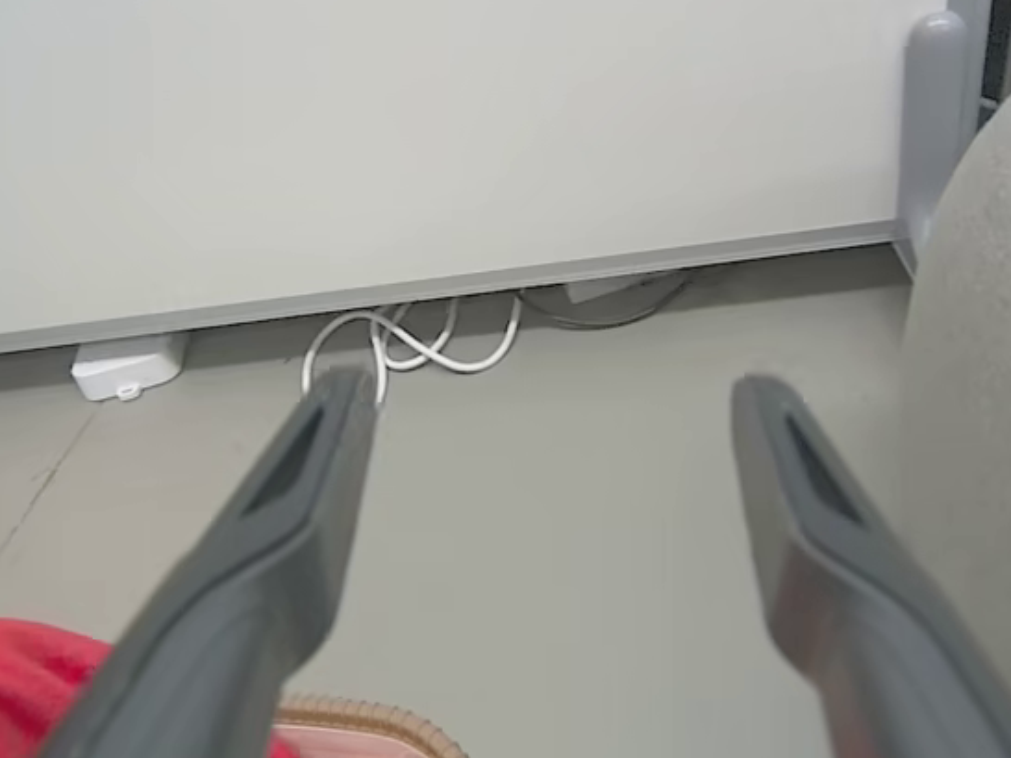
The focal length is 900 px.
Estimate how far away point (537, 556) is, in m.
0.614
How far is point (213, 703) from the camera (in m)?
0.068
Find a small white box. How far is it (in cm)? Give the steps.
Location: (117, 364)
Edge pixels: (73, 376), (181, 361)
Apparent span = √((181 − 73)² + (376 − 361)²) = 109 px
Actual span ≈ 9.8 cm
Depth = focal length × actual span ÷ apparent span = 900 × 9.8 ÷ 109 = 80.9 cm
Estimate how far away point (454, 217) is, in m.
0.714
